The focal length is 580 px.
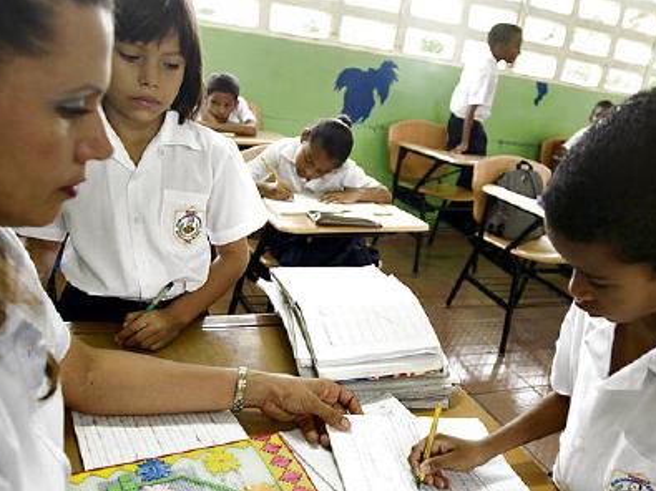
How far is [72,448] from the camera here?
2.70ft

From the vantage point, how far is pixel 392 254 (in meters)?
4.70

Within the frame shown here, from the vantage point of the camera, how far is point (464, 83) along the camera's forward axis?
16.6 ft

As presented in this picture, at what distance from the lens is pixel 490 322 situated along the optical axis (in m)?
3.70

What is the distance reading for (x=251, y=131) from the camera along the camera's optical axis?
414cm

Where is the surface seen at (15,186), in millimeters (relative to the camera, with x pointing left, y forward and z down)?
(253, 461, -48)

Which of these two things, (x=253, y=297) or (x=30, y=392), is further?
(x=253, y=297)

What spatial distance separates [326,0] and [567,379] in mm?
4162

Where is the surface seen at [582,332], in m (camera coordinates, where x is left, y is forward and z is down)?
(-0.50, 1.17, 0.17)

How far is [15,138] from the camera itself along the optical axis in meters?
0.43

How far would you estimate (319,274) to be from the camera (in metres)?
1.31

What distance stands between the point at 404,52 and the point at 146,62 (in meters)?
4.21

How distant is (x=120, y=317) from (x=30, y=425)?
903 mm

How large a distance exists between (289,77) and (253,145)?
112 centimetres

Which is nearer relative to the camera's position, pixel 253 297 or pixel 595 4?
pixel 253 297

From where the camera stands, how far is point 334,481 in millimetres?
849

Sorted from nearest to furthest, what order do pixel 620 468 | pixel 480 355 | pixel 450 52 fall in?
1. pixel 620 468
2. pixel 480 355
3. pixel 450 52

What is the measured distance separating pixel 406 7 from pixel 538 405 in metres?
4.44

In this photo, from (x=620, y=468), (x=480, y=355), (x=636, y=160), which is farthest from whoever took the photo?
(x=480, y=355)

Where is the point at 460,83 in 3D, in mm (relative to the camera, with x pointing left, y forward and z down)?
(-1144, 5124, -1406)

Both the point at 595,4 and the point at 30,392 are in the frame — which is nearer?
the point at 30,392

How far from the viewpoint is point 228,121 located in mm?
4176

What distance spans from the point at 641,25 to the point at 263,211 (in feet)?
19.3
